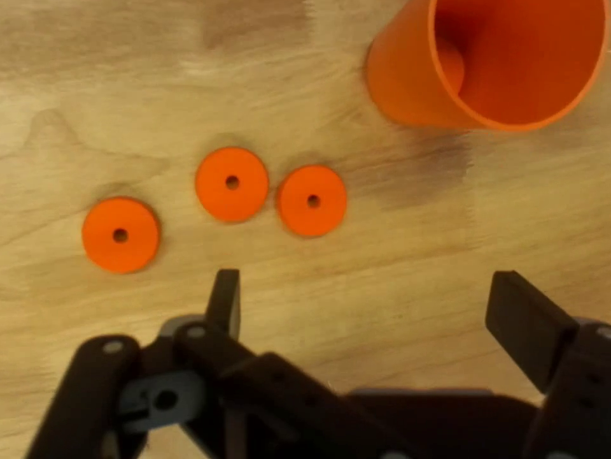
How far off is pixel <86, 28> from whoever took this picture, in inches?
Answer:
Pixel <86, 28> sits about 8.4 inches away.
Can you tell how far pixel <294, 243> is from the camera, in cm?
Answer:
Estimated at 25.2 centimetres.
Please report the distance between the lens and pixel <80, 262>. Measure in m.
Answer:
Looks like 0.224 metres.
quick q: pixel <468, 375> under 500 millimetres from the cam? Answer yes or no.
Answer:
yes
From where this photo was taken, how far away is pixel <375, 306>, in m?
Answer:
Close to 0.270 metres.
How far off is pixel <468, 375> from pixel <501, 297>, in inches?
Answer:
About 6.2 inches, straight-line.
